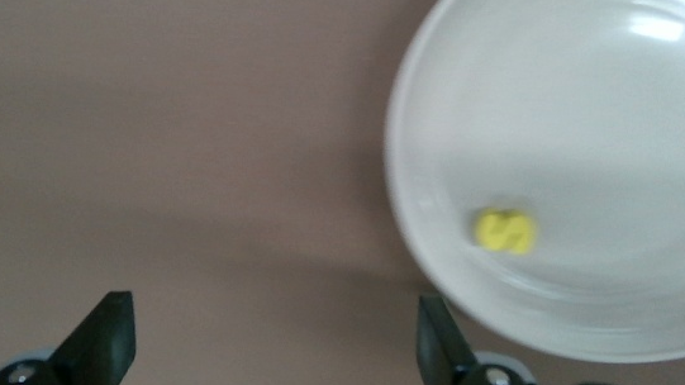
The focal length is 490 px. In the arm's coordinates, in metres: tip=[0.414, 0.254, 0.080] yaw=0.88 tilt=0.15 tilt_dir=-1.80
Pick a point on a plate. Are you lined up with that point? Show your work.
Plate: pixel (552, 98)
Where the gripper would land: (311, 214)
Offset right in the picture ≈ 0.111 m
Offset up in the picture ≈ 0.062 m
Picture right, in the arm's axes = (cos(yaw), sin(yaw)) = (cos(0.88), sin(0.88)) = (0.637, 0.771)
Picture up, in the arm's axes = (-sin(yaw), cos(yaw)) = (-0.771, 0.637)
Move = offset right × picture right + offset up × picture up = 0.111 × (0.637, 0.771) + 0.062 × (-0.771, 0.637) = (0.023, 0.125) m
New position = tip + move = (0.414, 0.254) + (0.023, 0.125) = (0.437, 0.379) m
Distance to move = √(0.023² + 0.125²) = 0.127 m
Lined up (within 0.02 m)? 0.127 ≥ 0.02, so no
